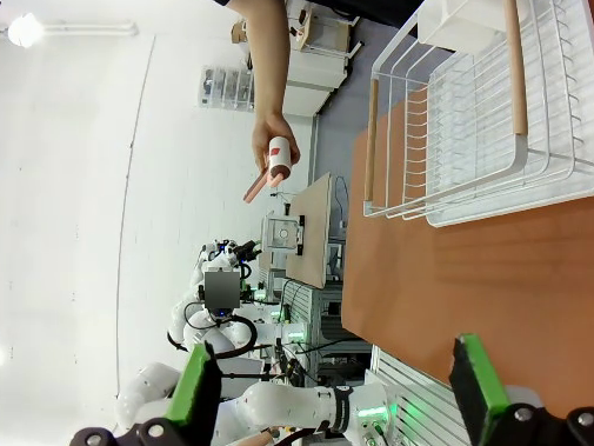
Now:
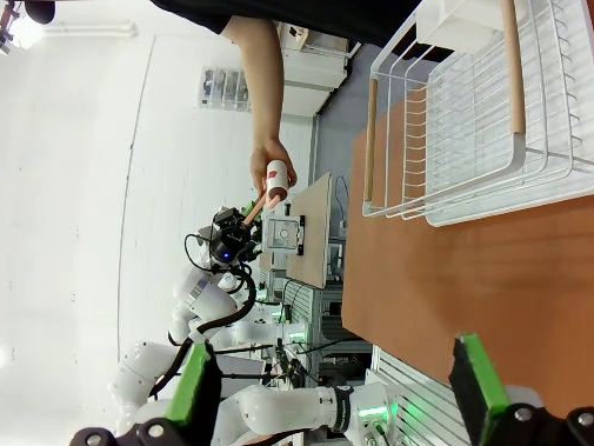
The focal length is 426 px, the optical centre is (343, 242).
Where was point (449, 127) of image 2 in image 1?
[450, 128]
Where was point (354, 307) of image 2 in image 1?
[354, 307]
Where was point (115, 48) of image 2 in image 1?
[116, 48]
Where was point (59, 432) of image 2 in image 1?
[59, 432]
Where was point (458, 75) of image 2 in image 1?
[459, 76]
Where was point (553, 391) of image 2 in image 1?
[553, 391]
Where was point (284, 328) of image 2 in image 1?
[283, 328]
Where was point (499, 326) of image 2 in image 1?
[499, 327]
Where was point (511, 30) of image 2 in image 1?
[513, 31]
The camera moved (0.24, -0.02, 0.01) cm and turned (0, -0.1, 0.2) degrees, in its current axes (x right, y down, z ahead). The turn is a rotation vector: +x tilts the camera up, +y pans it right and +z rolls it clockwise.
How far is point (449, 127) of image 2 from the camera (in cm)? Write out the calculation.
In image 1: (450, 128)
Lens distortion: small
Without the rotation = (450, 128) rotated by (0, 0.1, -0.2) degrees = (450, 128)
Parallax in x = 450 - 449 = 1 px, too small to triangulate
Depth ≈ 75.8 cm
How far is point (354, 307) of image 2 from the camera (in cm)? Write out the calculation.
In image 1: (354, 307)
Lens distortion: small
Without the rotation = (354, 307) rotated by (0, 0.1, -0.2) degrees = (355, 307)
Parallax in x = 355 - 354 = 1 px, too small to triangulate
Depth ≈ 119.8 cm
